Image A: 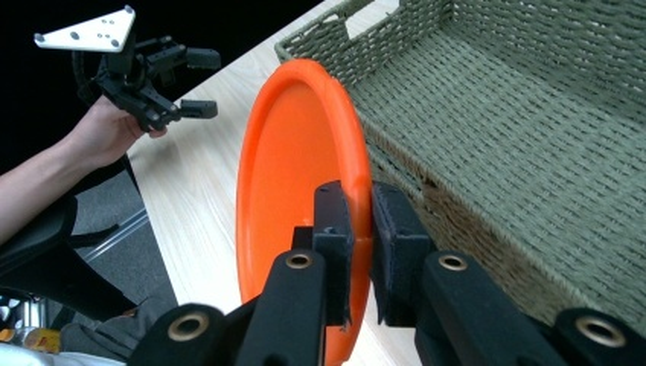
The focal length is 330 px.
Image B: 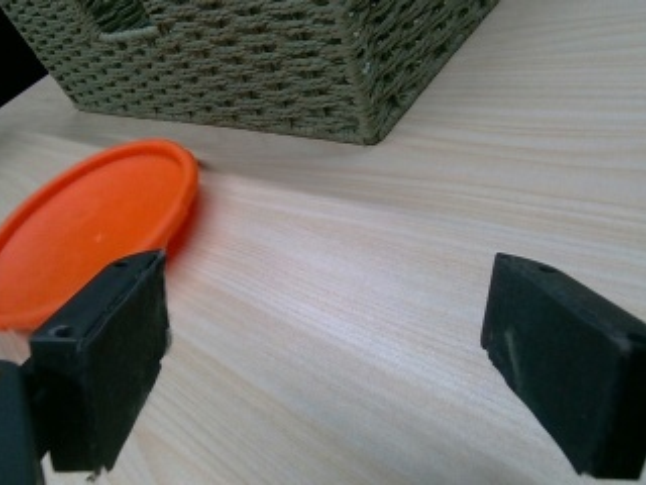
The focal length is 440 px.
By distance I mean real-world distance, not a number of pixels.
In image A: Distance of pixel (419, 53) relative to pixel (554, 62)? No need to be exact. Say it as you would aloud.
Sixteen centimetres.
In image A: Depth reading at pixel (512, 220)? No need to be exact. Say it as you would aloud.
Thirty centimetres.
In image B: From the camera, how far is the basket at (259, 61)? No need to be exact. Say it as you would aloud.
Twenty-four centimetres.
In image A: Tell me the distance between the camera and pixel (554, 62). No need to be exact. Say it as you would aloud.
Thirty-eight centimetres.
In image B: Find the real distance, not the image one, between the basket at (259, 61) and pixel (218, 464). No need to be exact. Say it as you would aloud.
Twenty centimetres.
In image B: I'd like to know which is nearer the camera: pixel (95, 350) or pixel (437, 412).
Pixel (95, 350).
